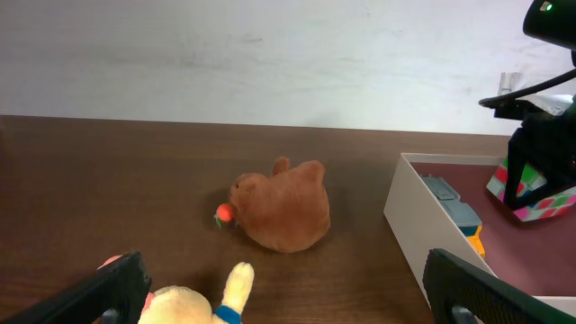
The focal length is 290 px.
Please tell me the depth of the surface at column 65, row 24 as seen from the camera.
51.3 cm
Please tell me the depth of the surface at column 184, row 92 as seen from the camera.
58.4 cm
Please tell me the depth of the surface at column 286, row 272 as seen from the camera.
30.1 cm
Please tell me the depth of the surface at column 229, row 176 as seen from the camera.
44.7 cm
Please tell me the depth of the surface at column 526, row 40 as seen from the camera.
56.4 cm
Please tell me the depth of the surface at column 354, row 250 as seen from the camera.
33.3 cm
